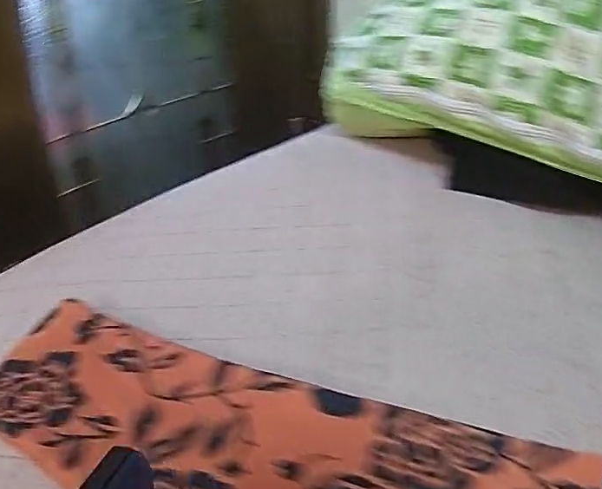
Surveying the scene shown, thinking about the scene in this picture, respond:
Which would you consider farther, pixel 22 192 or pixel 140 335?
pixel 22 192

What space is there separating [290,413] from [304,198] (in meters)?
0.30

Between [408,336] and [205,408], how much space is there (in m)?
0.15

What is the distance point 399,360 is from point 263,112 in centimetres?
75.2

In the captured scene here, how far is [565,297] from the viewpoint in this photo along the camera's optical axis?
0.38m

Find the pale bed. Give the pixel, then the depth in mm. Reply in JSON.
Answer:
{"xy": [344, 275], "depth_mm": 425}

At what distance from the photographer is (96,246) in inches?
18.97

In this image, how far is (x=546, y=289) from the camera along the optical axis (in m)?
0.39

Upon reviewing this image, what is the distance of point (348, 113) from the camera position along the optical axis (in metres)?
0.57

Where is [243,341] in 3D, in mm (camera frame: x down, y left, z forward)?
(65, 40, 360)

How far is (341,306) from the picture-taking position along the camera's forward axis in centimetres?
39.0

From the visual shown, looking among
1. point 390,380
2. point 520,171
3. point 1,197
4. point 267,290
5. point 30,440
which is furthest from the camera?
point 1,197

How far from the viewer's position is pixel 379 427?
27.0cm

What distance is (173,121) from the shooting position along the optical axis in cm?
88.3

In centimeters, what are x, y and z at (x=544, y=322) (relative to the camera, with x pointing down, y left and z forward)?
(5.5, -17.6, 35.6)

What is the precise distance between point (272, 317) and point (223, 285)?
0.197ft

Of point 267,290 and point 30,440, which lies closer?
point 30,440

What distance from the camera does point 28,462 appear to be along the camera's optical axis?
0.875 feet
